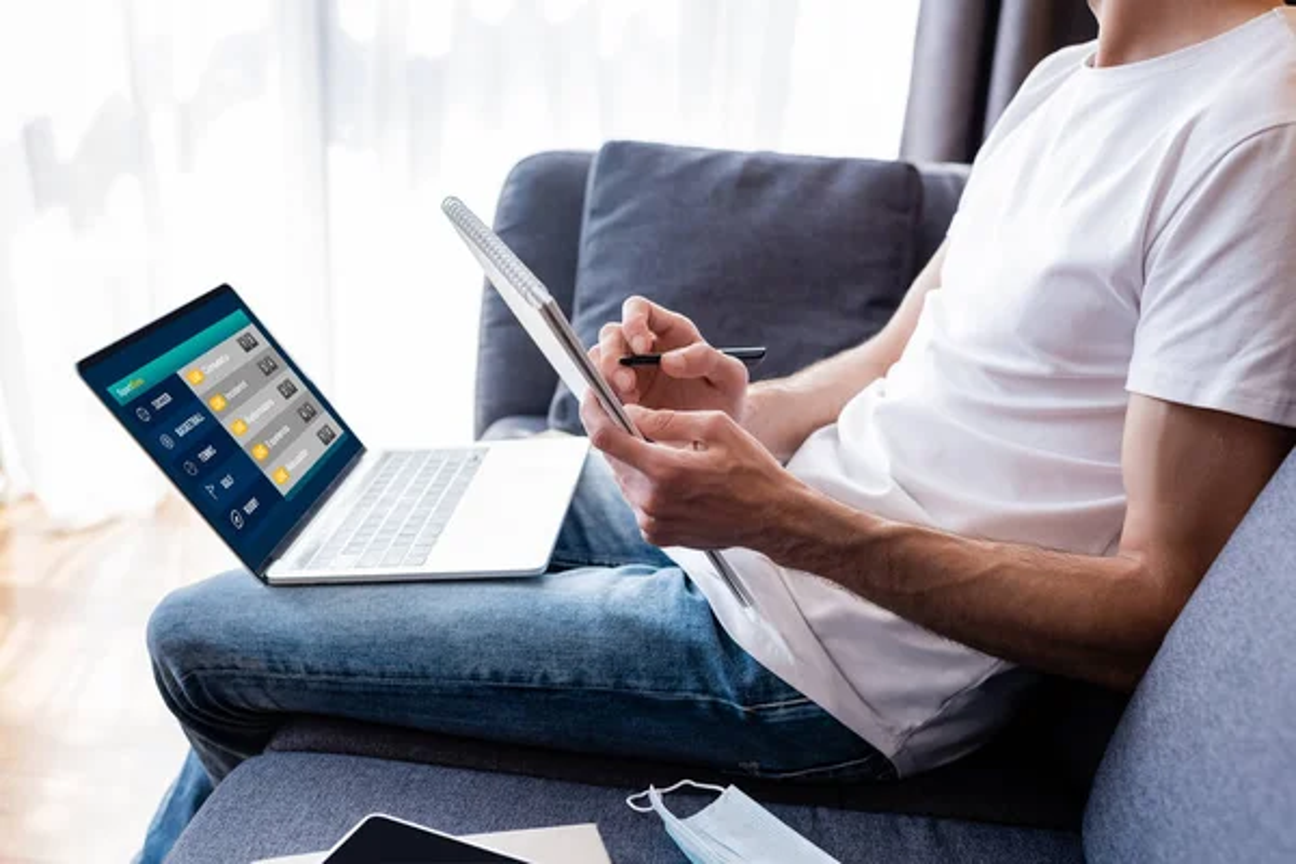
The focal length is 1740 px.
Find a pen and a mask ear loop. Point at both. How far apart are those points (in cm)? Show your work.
Pen: at (724, 351), depth ≈ 120.0 cm
Mask ear loop: at (668, 791), depth ≈ 113.5 cm
Gap in the image plane ≈ 29.3 cm
Depth gap = 120.0 − 113.5 = 6.5 cm
Total distance = √(gap in the image plane² + depth gap²) = √(29.3² + 6.5²) = 30.0 cm
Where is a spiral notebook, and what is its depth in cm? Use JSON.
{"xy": [558, 340], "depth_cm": 99.5}
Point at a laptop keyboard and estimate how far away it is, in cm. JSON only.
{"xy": [398, 510], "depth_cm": 129.8}
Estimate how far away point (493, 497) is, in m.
1.31
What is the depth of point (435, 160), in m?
2.10
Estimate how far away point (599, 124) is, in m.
2.08
